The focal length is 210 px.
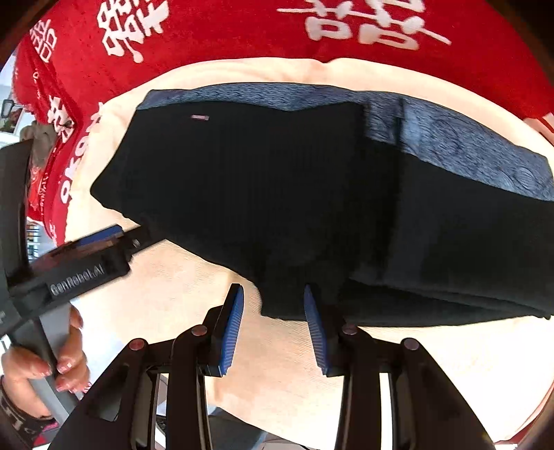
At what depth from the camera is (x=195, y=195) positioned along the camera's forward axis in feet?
0.62

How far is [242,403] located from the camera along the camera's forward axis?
7.29 inches

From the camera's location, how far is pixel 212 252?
185mm

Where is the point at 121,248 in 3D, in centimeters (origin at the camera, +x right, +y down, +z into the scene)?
(-8.2, 0.6, 9.1)

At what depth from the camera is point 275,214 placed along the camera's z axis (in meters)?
0.16

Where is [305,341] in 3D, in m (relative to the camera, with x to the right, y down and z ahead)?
(0.028, 0.096, 0.177)

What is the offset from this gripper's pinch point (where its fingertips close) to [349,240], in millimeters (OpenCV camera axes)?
(49, -34, 8)

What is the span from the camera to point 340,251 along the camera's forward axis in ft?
0.46

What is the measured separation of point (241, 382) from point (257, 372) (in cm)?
2.8

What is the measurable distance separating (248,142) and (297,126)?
0.05 m

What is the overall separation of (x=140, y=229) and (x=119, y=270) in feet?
0.15

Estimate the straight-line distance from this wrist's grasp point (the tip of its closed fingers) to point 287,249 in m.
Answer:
0.04

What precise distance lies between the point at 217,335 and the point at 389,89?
0.823 ft

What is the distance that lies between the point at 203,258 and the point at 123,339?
20.8cm

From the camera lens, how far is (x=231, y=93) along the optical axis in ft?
0.60

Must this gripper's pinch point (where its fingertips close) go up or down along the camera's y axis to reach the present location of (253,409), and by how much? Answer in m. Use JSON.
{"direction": "down", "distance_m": 0.158}

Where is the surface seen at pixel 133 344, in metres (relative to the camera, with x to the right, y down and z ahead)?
(-0.056, 0.043, 0.062)

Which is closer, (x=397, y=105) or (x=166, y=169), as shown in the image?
(x=397, y=105)

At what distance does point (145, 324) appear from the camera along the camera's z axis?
0.21m

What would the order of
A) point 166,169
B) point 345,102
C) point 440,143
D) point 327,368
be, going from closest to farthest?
1. point 327,368
2. point 440,143
3. point 345,102
4. point 166,169

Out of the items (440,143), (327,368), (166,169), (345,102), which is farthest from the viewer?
(166,169)

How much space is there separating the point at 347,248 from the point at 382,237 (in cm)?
2.5

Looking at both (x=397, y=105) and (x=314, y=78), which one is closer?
(x=397, y=105)

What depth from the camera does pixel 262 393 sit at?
182mm

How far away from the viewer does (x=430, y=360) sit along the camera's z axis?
51 millimetres

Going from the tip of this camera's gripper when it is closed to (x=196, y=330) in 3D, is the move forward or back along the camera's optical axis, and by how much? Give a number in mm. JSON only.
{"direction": "back", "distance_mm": 54}

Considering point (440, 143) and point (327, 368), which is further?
point (440, 143)
